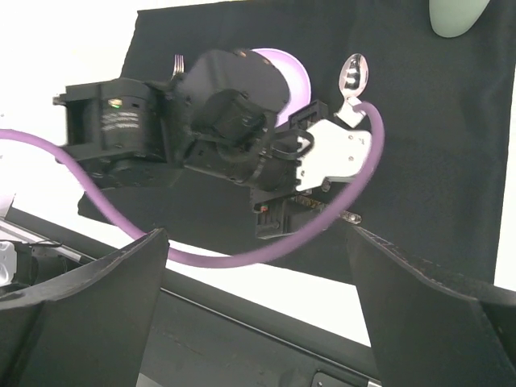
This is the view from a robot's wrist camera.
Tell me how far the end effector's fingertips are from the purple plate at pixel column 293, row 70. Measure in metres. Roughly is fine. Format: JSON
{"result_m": 0.43}
